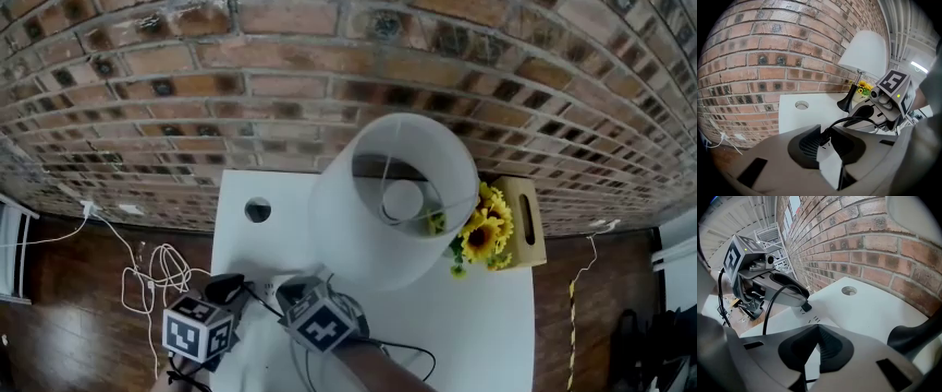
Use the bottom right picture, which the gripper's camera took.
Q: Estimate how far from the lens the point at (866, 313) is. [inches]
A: 5.3
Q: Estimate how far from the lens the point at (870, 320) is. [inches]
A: 4.6
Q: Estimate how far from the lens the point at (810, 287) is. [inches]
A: 39.5
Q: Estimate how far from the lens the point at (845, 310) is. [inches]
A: 6.3
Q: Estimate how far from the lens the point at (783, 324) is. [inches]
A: 6.2
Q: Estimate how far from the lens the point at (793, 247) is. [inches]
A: 30.3
